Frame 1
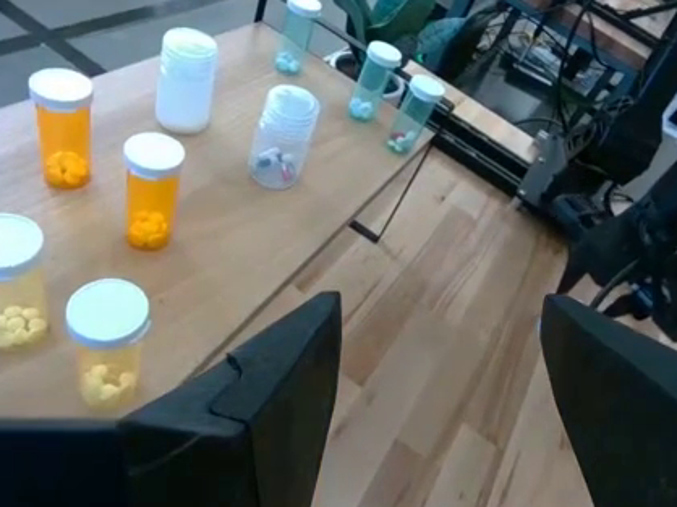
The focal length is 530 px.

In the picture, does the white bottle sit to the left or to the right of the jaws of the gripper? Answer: Left.
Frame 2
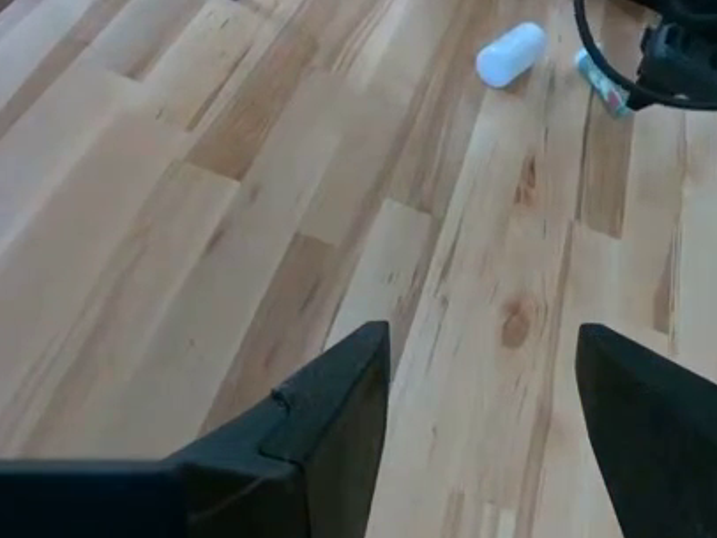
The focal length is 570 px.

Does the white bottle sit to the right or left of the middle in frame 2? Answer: Right.
